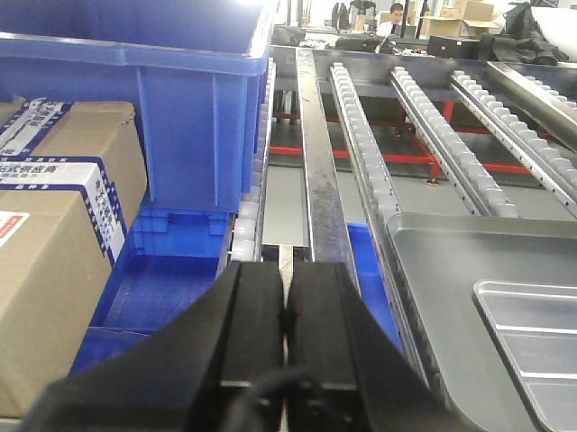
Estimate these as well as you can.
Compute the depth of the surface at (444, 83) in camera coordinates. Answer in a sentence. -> In this image, the depth of the surface at (444, 83) is roughly 1033mm.
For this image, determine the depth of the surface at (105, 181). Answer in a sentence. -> The distance from the camera to the surface at (105, 181) is 335mm.
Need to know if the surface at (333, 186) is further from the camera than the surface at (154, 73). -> Yes.
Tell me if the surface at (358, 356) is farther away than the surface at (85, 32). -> No.
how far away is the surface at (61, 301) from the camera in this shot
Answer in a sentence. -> Along the camera's viewing axis, the surface at (61, 301) is 277mm out.
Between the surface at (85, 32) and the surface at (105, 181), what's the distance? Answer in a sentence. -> The distance separating the surface at (85, 32) and the surface at (105, 181) is roughly 535mm.
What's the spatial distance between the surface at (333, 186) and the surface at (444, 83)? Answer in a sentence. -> The estimated distance from the surface at (444, 83) to the surface at (333, 186) is 651mm.
